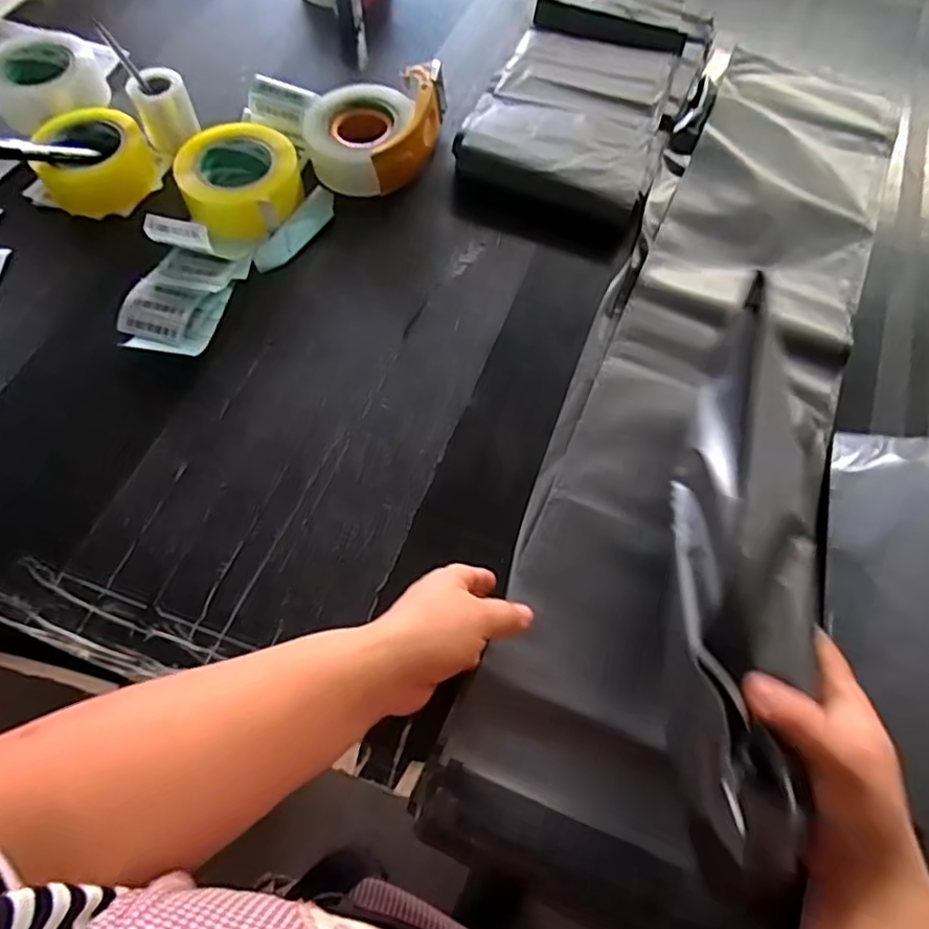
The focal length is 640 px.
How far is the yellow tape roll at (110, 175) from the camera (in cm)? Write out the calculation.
Edge pixels: (30, 168), (164, 168)
Physical size ≈ 14.5 cm
Apparent size = 164 - 30 = 134 px
Depth = focal length · physical size / apparent size = 640 · 14.5 / 134 = 69.3 cm
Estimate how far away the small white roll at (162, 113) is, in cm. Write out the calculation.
Edge pixels: (132, 76), (171, 159)
Physical size ≈ 10.3 cm
Apparent size = √((171 - 132)² + (159 - 76)²) = 92 px
Depth = focal length · physical size / apparent size = 640 · 10.3 / 92 = 71.7 cm
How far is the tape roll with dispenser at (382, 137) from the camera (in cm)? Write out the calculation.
Edge pixels: (302, 128), (440, 128)
Physical size ≈ 15.6 cm
Apparent size = 440 - 302 = 138 px
Depth = focal length · physical size / apparent size = 640 · 15.6 / 138 = 72.3 cm
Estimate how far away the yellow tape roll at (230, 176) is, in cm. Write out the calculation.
Edge pixels: (175, 183), (303, 183)
Physical size ≈ 13.7 cm
Apparent size = 303 - 175 = 128 px
Depth = focal length · physical size / apparent size = 640 · 13.7 / 128 = 68.5 cm
